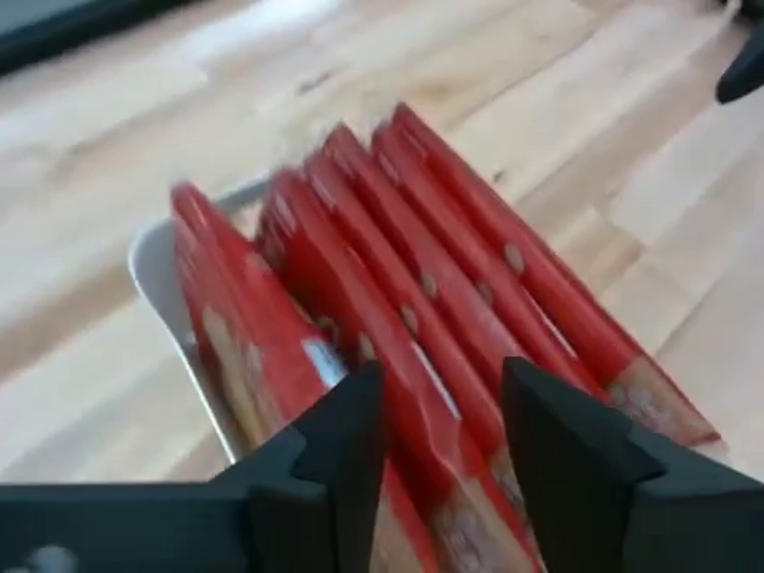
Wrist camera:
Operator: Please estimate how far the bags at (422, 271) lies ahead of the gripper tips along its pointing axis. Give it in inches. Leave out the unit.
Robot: 2.9
